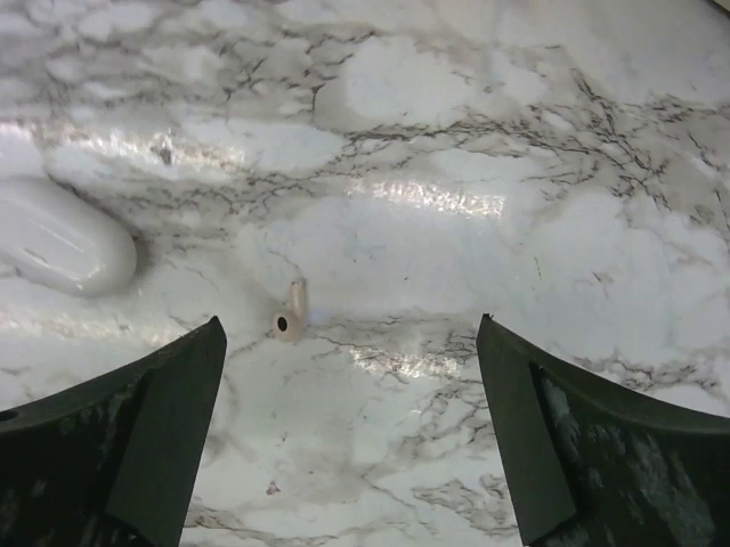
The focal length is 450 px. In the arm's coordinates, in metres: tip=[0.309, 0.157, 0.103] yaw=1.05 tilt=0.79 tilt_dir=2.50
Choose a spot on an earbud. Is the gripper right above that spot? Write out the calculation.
Earbud: pixel (290, 321)
Where the gripper would land: (336, 299)
Offset right in the image ≈ -0.024 m
Offset up in the image ≈ -0.009 m
Image right, in the arm's axes = (cos(yaw), sin(yaw)) = (cos(1.05), sin(1.05)) = (0.498, 0.867)
Image up, in the arm's axes = (-sin(yaw), cos(yaw)) = (-0.867, 0.498)
Move = offset right * image right + offset up * image up = -0.024 * (0.498, 0.867) + (-0.009) * (-0.867, 0.498) = (-0.004, -0.025) m
New position = tip + move = (0.309, 0.157) + (-0.004, -0.025) = (0.305, 0.132) m
Distance to move = sqrt((-0.004)^2 + (-0.025)^2) = 0.025 m
Lined up (within 0.02 m)? 0.025 >= 0.02, so no
